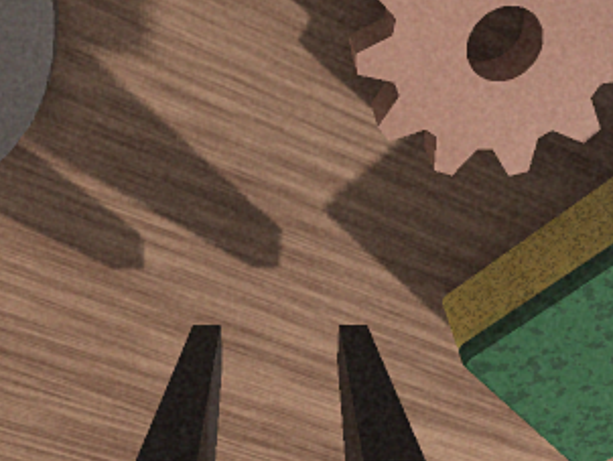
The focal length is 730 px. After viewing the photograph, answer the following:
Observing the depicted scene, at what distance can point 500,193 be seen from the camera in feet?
0.60

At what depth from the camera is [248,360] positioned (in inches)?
8.14

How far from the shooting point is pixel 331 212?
0.601 feet

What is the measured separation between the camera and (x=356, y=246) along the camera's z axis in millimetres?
189

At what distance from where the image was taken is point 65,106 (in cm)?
16.6

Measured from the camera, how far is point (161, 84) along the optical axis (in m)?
0.17
